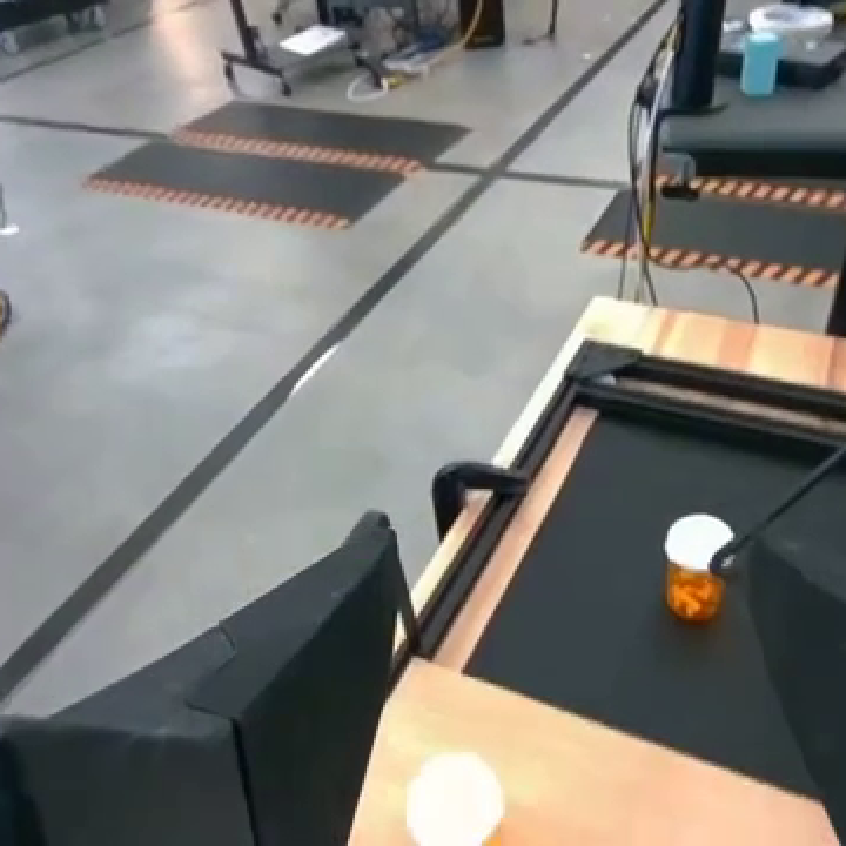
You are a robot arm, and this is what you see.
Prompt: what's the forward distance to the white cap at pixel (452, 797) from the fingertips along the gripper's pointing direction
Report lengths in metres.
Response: about 0.180 metres

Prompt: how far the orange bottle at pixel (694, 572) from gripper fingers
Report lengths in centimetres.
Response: about 41.8 centimetres

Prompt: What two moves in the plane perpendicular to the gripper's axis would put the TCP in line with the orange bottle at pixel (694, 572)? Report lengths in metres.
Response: right: 0.113 metres, down: 0.205 metres

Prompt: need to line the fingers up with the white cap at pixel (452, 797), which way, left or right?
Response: left

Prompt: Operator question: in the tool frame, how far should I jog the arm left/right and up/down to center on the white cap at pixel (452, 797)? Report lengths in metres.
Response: left: 0.037 metres, down: 0.229 metres

